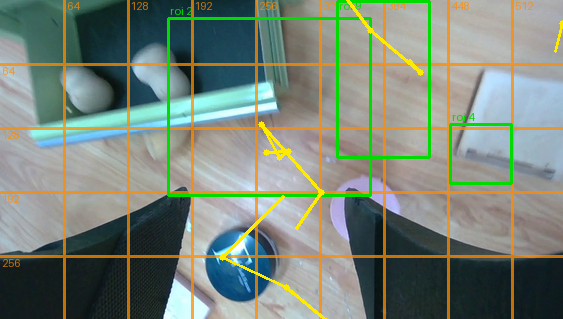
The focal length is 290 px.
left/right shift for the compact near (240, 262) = left: 2.8 cm
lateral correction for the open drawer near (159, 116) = left
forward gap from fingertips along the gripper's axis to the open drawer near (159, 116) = 8.8 cm
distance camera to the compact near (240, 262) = 24.9 cm
